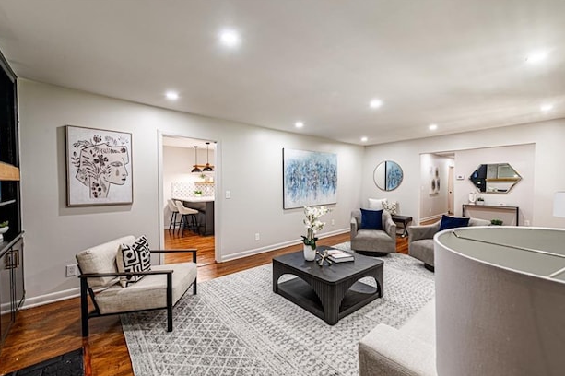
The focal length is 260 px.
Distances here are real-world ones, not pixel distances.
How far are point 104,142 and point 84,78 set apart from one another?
0.77 metres

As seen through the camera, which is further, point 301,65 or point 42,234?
point 42,234

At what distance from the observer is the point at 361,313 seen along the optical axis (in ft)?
8.55

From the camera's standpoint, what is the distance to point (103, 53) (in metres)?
2.25

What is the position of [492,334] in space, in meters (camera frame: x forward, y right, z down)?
(0.42, 0.35, 0.24)

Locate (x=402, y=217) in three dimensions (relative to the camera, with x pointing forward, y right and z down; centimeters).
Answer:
(618, 291, 71)

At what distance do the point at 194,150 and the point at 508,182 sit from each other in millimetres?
8243

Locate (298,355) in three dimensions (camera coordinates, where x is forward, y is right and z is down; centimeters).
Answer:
(200, 12, 132)

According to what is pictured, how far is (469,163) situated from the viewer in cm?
654

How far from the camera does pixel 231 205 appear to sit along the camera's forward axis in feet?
14.7

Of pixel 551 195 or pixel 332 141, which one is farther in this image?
pixel 332 141

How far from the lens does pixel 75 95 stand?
3047 mm

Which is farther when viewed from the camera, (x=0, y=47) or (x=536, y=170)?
(x=536, y=170)

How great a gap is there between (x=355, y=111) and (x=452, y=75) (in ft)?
4.73

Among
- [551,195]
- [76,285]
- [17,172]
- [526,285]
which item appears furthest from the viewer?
[551,195]

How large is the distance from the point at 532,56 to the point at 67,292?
5336 millimetres

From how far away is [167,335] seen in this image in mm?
2241

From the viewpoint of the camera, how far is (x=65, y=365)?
75.7 inches

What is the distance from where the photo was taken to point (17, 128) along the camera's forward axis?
8.86 ft

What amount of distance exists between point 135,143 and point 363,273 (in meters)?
3.31

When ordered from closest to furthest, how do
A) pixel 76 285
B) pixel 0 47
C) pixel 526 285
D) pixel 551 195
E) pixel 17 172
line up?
pixel 526 285 → pixel 0 47 → pixel 17 172 → pixel 76 285 → pixel 551 195

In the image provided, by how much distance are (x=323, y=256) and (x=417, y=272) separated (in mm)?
1717

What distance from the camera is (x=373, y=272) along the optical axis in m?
2.83
